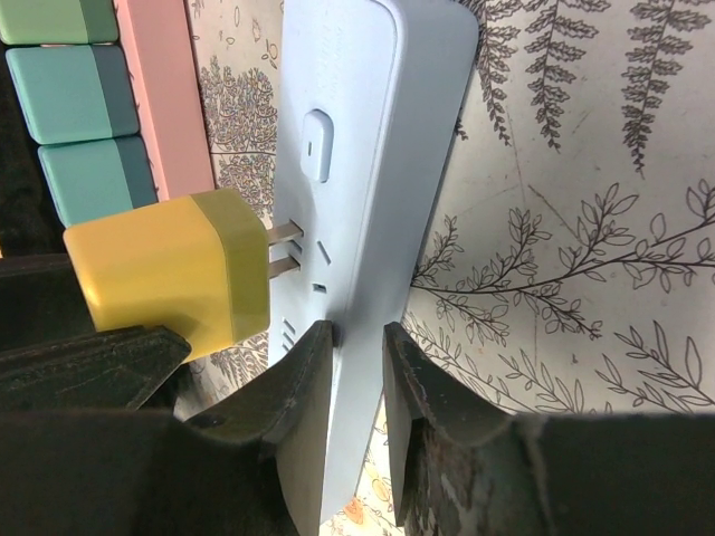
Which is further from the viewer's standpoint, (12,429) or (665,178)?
(665,178)

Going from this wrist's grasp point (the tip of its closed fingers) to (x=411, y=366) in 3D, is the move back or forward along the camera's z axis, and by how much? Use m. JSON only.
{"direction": "back", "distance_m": 0.046}

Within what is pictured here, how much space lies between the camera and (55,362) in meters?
0.104

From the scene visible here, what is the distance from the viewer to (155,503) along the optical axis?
0.104 feet

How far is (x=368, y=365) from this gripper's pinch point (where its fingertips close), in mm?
20

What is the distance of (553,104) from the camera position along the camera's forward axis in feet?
0.334

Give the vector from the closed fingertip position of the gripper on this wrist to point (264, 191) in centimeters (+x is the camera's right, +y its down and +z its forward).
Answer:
(-4.3, -5.5, 7.1)

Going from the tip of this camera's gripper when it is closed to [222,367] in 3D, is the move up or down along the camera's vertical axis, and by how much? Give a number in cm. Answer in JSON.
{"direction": "down", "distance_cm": 5.5}

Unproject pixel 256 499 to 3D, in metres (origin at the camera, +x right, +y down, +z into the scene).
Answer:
(-0.011, 0.025, 0.053)

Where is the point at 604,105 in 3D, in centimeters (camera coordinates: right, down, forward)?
(4.8, -3.2, 9.4)

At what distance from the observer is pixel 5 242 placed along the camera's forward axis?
1.137ft

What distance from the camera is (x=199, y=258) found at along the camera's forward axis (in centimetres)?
11.6

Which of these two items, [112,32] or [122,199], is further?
[122,199]

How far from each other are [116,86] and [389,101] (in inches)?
7.23

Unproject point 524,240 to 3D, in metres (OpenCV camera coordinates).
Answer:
(0.041, -0.007, 0.118)

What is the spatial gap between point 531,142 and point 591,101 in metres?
0.016

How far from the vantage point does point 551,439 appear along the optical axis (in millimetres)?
32

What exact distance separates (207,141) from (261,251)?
0.495ft

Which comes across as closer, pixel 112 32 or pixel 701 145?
pixel 701 145

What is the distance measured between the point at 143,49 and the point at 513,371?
0.207m

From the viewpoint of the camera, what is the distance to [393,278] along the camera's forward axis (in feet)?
0.464

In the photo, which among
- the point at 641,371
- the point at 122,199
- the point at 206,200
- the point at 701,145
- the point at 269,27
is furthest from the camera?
the point at 122,199

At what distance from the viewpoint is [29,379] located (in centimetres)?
10.1

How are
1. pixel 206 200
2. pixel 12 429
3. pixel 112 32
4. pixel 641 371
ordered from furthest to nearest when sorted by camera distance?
1. pixel 112 32
2. pixel 206 200
3. pixel 641 371
4. pixel 12 429

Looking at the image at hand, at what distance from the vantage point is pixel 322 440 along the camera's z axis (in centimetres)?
11.1

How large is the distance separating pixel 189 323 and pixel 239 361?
209 millimetres
